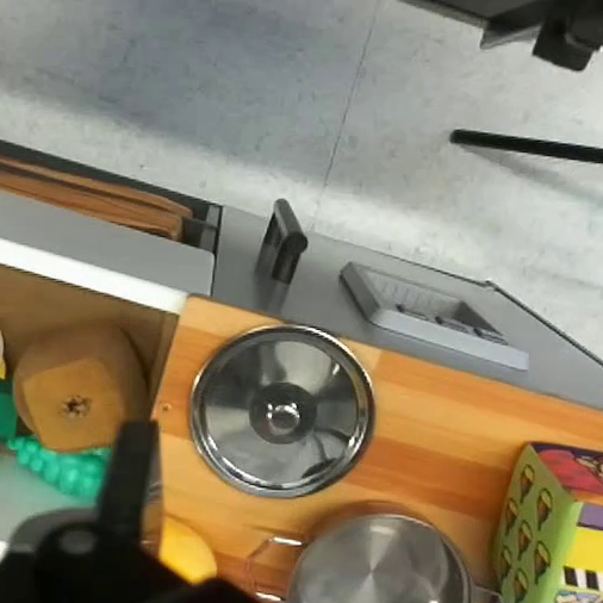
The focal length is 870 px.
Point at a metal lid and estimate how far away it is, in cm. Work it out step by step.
Location: (281, 399)
Opposite edges: (191, 411), (372, 411)
Apparent size = 372 - 191 = 181 px
Physical size: about 9.6 cm
Depth = focal length * physical size / apparent size = 870 * 9.6 / 181 = 46.1 cm
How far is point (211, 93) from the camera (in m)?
0.950
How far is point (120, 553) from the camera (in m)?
0.107
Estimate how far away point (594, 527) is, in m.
0.405
